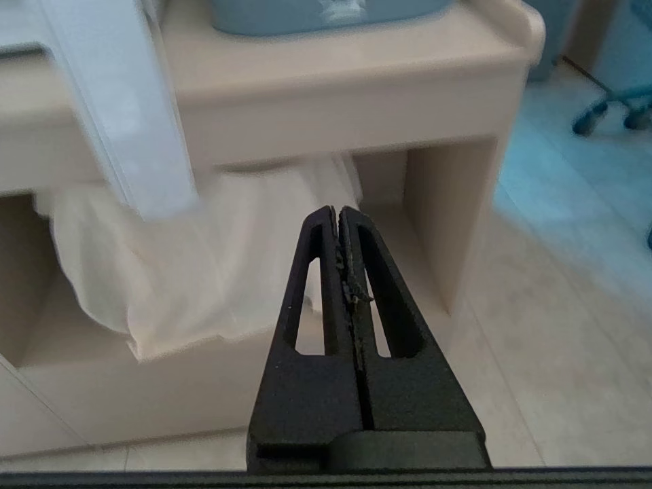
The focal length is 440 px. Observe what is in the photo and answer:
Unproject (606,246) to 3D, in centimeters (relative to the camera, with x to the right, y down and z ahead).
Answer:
(90.4, 0.7, 146.2)

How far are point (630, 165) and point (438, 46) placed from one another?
1.626 meters

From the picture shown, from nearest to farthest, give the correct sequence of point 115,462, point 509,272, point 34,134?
1. point 34,134
2. point 115,462
3. point 509,272

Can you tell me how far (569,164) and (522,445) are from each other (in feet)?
3.809

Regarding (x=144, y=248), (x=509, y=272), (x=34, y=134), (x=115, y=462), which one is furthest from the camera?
(x=509, y=272)

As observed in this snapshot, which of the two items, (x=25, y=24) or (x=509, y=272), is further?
(x=509, y=272)

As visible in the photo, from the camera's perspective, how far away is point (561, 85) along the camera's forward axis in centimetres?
217.4

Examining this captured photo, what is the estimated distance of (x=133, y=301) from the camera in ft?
2.526

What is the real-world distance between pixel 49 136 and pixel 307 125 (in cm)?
28.5

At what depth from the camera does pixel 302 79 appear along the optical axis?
1.508 ft

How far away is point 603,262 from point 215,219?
127.6 centimetres

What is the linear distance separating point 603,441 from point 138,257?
1.111m

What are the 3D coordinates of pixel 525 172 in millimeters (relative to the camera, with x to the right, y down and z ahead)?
(761, -276, 1725)

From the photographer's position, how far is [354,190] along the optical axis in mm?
767

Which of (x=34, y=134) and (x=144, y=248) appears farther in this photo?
(x=144, y=248)

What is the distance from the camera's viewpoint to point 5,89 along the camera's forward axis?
1.547 ft

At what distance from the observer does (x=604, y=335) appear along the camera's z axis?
124.4cm

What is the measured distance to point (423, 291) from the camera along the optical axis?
864mm

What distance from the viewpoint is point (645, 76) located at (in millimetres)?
1940

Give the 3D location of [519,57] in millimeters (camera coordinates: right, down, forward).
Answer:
(205, -199, 476)

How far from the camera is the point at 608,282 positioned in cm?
136.1

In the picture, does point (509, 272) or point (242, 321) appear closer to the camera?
point (242, 321)

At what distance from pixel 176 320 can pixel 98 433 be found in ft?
1.467
